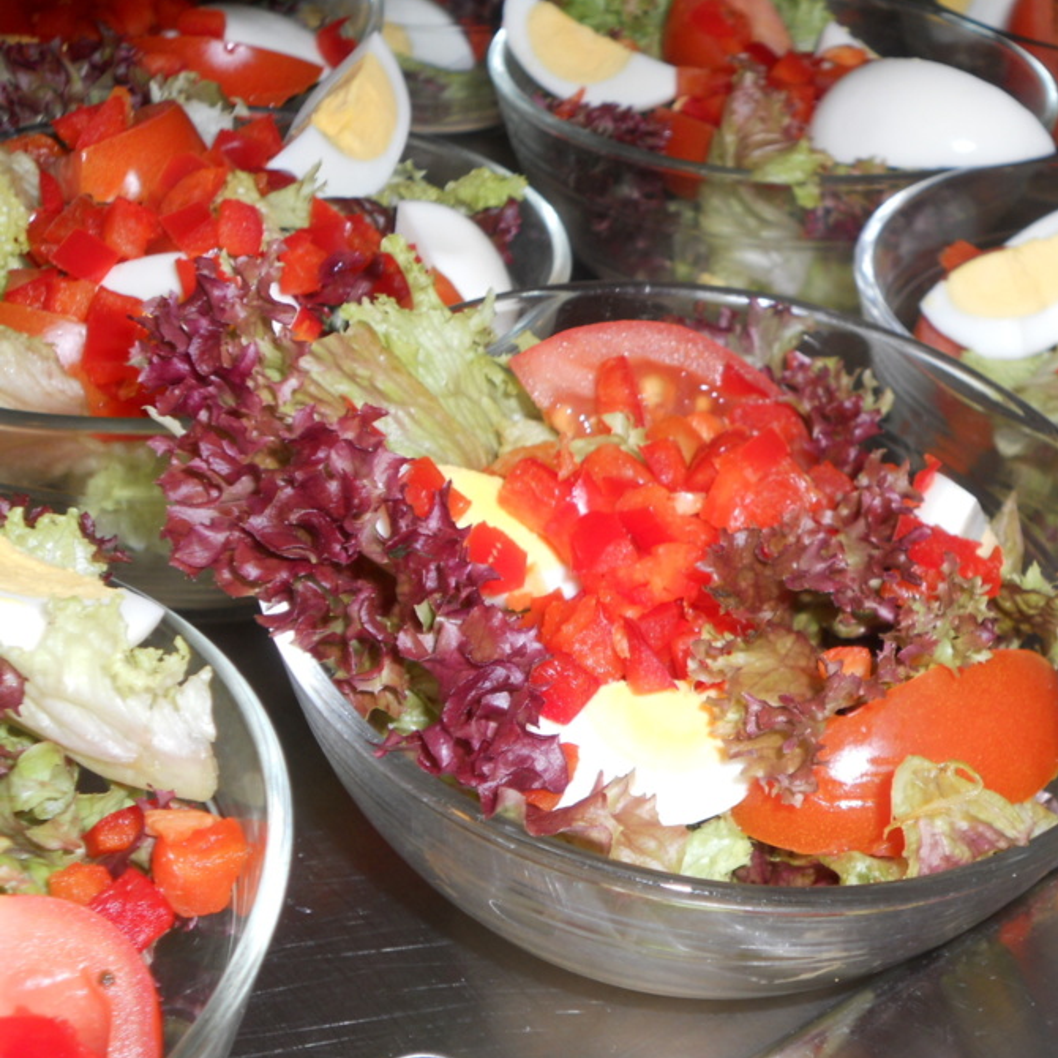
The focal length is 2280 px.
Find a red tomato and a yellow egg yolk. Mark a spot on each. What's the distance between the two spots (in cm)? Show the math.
Red tomato: at (934, 730), depth ~ 39.3 cm
Yellow egg yolk: at (652, 728), depth ~ 39.2 cm
Gap across the image ~ 4.8 cm
Depth gap = 39.3 - 39.2 = 0.1 cm
Distance = sqrt(gap across the image**2 + depth gap**2) = sqrt(4.8**2 + 0.1**2) = 4.8 cm
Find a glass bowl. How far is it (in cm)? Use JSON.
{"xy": [795, 921], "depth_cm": 35.9}
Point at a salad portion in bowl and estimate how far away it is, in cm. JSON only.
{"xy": [682, 622], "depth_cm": 40.7}
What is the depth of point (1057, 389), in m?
0.518
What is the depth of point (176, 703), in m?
0.381
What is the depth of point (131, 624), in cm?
38.9
